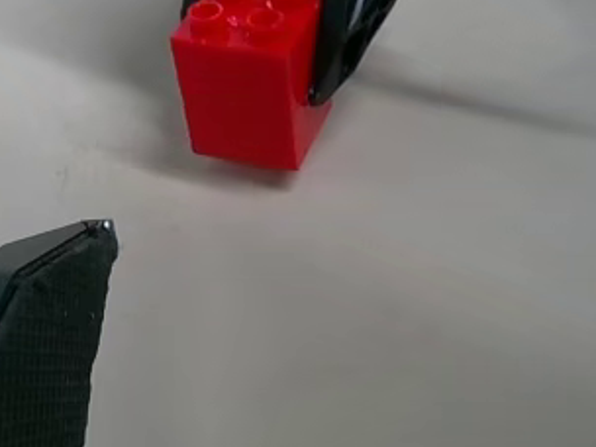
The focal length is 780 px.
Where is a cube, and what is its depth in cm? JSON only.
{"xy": [253, 73], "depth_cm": 18.9}
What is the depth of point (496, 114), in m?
0.236
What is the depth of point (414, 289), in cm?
18.9
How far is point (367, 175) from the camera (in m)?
0.219
